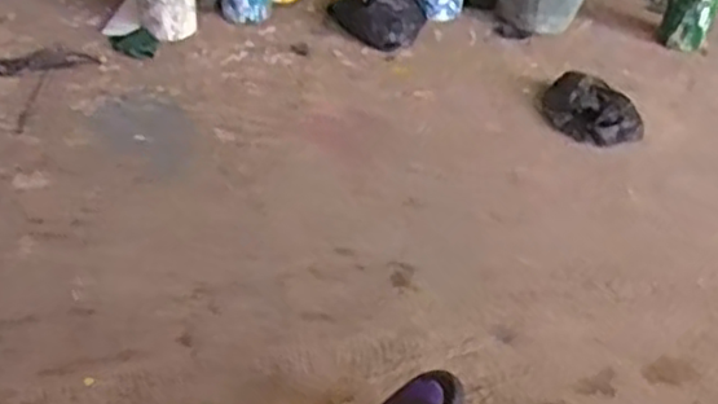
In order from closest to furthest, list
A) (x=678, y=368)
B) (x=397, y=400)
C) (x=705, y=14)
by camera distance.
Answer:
(x=397, y=400)
(x=678, y=368)
(x=705, y=14)

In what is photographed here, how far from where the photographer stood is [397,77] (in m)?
1.611

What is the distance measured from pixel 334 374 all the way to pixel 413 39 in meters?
0.839

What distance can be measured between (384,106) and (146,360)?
2.262 feet

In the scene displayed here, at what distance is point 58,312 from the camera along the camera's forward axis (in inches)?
43.71

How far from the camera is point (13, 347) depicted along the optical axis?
3.462 feet

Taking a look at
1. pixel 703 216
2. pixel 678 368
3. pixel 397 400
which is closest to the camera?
pixel 397 400

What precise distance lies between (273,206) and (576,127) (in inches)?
22.36

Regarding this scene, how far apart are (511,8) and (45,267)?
1055 mm

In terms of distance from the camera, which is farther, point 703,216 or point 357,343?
point 703,216

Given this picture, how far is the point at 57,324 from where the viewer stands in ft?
3.618

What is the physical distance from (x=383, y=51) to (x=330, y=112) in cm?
20.5

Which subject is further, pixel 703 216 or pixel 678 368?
pixel 703 216

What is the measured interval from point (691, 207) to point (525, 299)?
14.35 inches

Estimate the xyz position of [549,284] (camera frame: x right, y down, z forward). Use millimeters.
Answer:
(277, 121, 1197)

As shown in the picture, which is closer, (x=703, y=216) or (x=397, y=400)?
(x=397, y=400)

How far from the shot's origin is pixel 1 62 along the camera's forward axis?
1.498m

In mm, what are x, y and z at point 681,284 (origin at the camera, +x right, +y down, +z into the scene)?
(470, 122, 1198)

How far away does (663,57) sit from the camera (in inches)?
67.19

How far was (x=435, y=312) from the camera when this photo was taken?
1.130m

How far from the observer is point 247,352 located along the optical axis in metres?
1.086

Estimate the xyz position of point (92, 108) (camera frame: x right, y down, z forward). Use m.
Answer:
(-0.454, -0.154, 1.455)

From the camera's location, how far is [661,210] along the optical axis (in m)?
1.330
